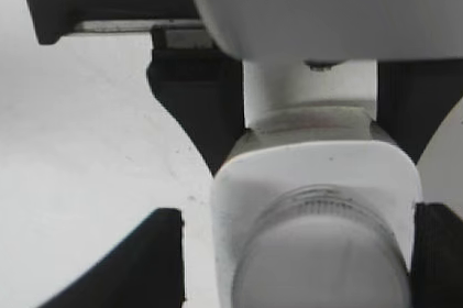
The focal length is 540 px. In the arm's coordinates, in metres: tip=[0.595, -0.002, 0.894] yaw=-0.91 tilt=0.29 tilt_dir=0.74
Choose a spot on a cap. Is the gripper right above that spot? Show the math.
Cap: at (321, 298)
Spot straight below the gripper: (298, 246)
Offset right in the picture: about 0.005 m
Offset up in the picture: about -0.009 m
Picture right, in the arm's axes = (cos(yaw), sin(yaw)) = (cos(-0.91), sin(-0.91)) = (0.614, -0.790)
Picture up, in the arm's axes = (-sin(yaw), cos(yaw)) = (0.790, 0.614)
Move = offset right * picture right + offset up * picture up = 0.005 * (0.614, -0.790) + (-0.009) * (0.790, 0.614) = (-0.004, -0.009) m
Goal = tip + move = (0.595, -0.002) + (-0.004, -0.009) = (0.591, -0.011) m
Distance to move = sqrt((-0.004)^2 + (-0.009)^2) = 0.010 m
Lined up (within 0.02 m)? 0.010 < 0.02, so yes
